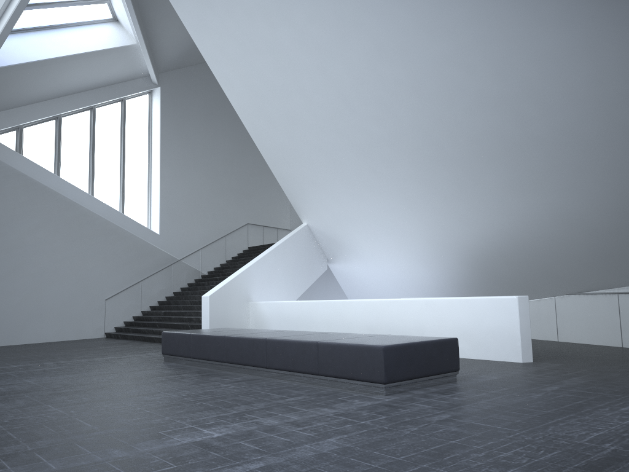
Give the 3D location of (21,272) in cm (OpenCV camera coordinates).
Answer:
(-876, 109, 1630)

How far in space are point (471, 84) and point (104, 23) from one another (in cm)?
1351

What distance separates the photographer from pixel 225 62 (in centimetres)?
1387

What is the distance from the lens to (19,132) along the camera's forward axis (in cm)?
1711

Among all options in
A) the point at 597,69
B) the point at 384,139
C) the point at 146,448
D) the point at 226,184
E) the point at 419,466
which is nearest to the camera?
the point at 419,466

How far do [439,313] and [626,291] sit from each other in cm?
406

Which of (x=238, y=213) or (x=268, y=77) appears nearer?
(x=268, y=77)

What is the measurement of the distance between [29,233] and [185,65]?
9.76 metres

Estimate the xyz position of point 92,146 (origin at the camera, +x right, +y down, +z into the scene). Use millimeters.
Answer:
(-7849, -3159, 19254)

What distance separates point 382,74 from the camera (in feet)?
34.7

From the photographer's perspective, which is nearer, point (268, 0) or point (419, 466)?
point (419, 466)

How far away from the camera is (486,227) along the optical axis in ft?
40.8

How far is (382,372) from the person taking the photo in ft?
20.5

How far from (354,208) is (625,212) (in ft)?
24.7

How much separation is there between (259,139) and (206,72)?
934cm

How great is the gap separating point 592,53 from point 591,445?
226 inches

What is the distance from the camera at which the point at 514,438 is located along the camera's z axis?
4.28m

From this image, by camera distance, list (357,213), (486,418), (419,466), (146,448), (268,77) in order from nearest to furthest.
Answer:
(419,466) < (146,448) < (486,418) < (268,77) < (357,213)

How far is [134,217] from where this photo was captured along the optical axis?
67.7 feet

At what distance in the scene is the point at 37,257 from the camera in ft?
54.9

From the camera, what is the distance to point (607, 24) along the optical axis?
7.16 meters

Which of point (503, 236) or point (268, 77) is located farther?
point (268, 77)

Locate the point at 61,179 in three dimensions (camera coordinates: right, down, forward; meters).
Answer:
(-8.18, -1.84, 17.62)
